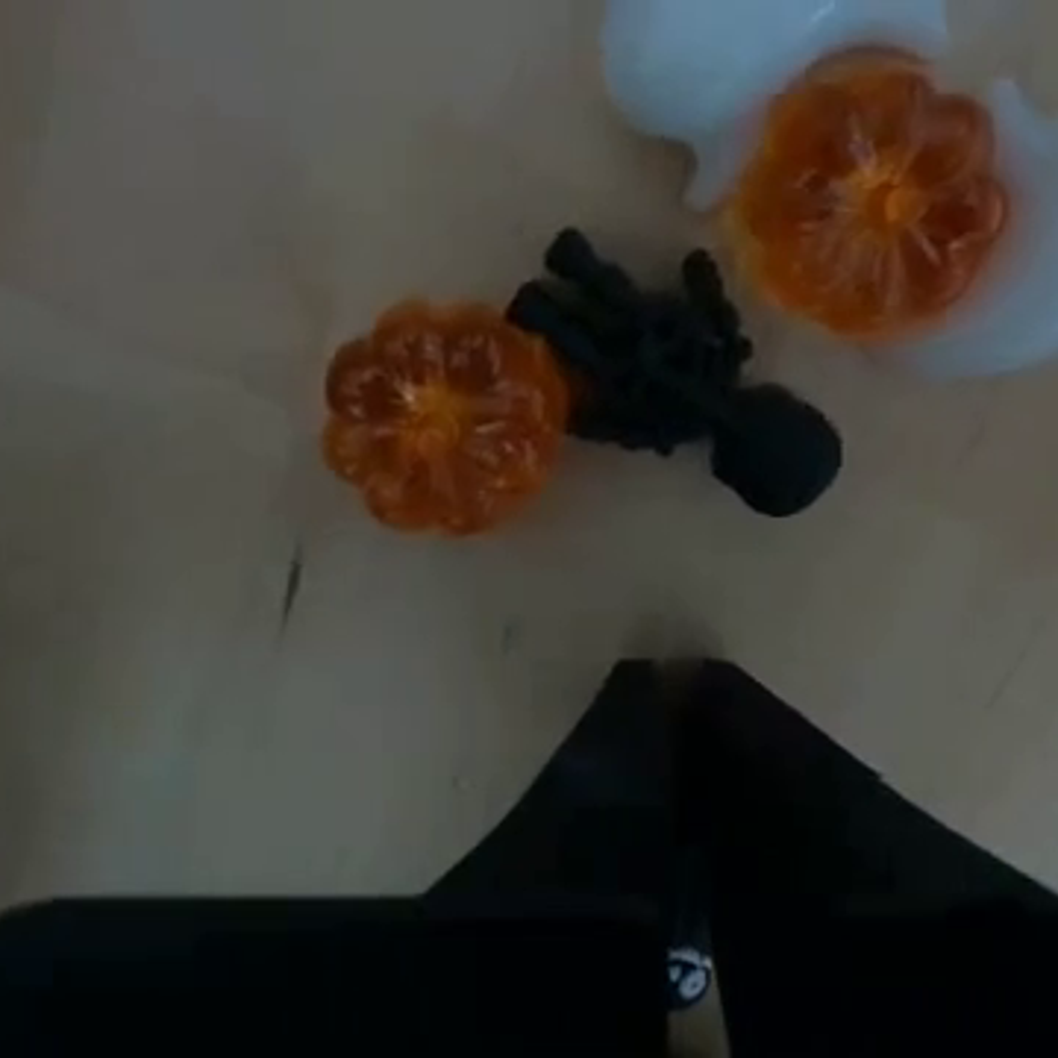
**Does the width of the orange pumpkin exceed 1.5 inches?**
no

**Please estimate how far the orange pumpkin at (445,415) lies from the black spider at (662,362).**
0.8 inches

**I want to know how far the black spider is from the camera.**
3.3 inches

